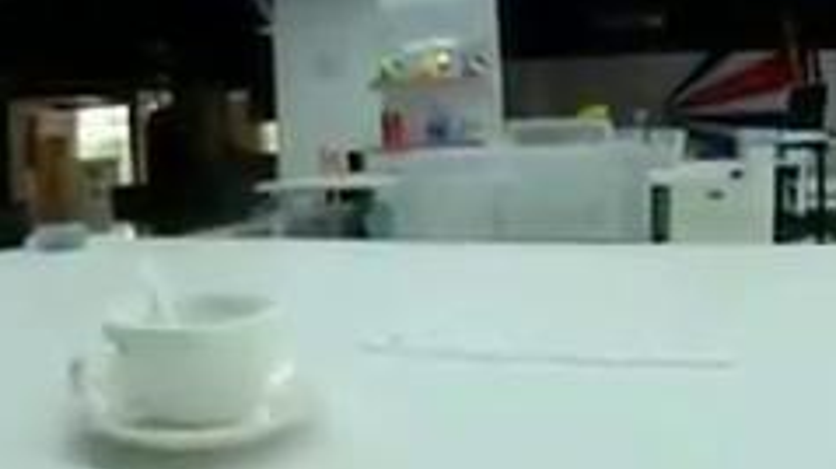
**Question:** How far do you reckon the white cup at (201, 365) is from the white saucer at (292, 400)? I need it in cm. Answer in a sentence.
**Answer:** I'd say 8.0 cm.

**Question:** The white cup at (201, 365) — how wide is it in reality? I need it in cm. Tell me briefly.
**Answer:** Around 9.0 cm, I'd say.

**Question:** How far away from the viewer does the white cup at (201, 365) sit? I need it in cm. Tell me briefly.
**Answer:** 36.2 cm from the camera.

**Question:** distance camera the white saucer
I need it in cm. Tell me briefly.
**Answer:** Close to 42.2 cm.

